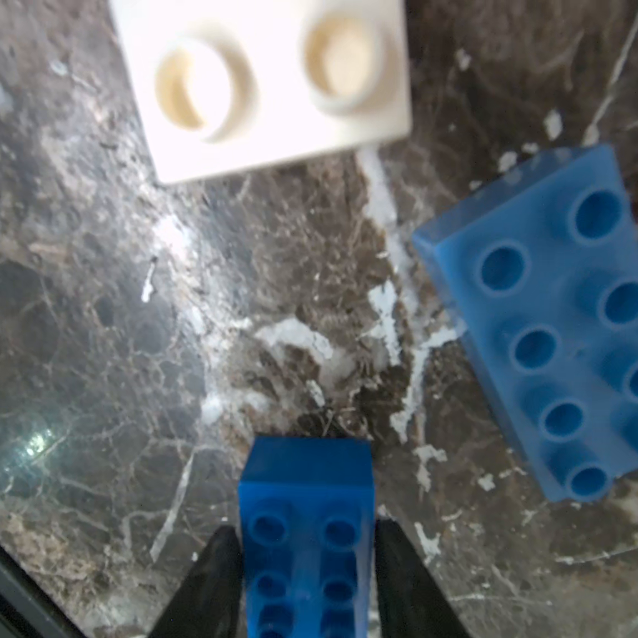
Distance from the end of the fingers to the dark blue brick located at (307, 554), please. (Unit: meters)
0.006 m
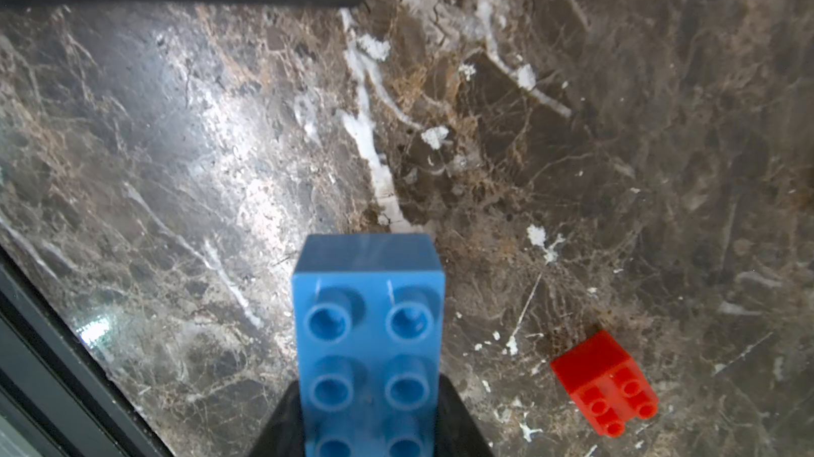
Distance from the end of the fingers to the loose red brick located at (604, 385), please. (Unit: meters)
0.126 m
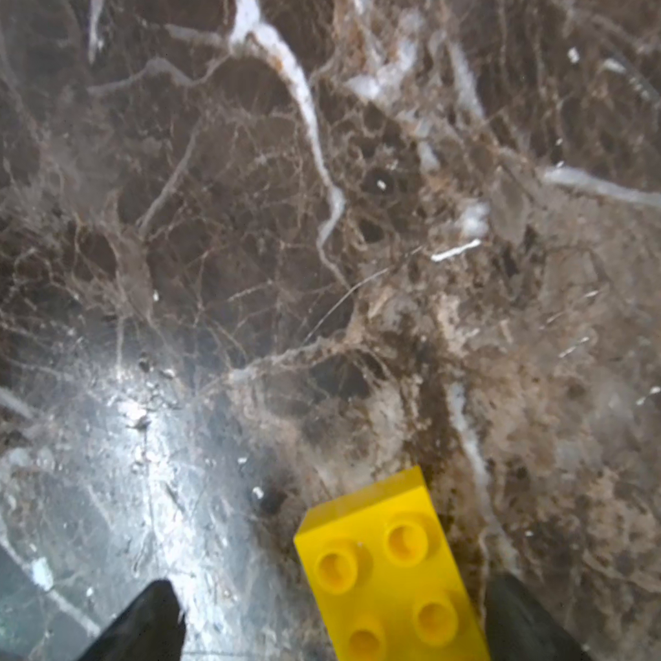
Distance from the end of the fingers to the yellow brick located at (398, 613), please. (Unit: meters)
0.014 m
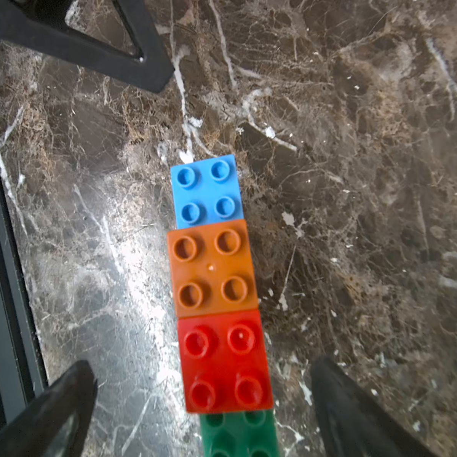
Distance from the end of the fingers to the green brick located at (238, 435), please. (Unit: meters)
0.029 m
